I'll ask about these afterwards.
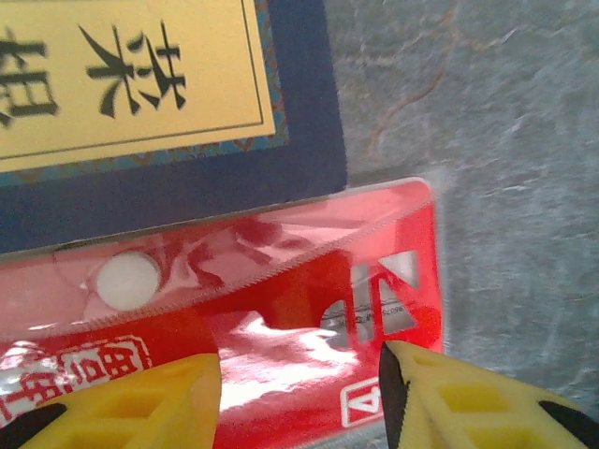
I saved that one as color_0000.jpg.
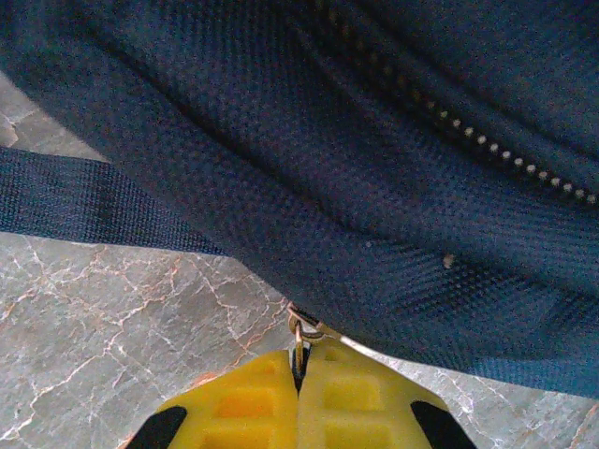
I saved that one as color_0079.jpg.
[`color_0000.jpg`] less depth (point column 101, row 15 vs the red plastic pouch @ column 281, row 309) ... Point column 101, row 15.
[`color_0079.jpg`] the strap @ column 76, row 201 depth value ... 0.107 meters.
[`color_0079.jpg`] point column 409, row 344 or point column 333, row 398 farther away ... Point column 409, row 344.
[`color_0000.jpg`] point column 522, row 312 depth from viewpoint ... 0.131 meters.
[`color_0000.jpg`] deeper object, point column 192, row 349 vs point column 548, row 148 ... Point column 548, row 148.
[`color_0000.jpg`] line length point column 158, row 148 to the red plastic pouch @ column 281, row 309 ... 0.050 meters.
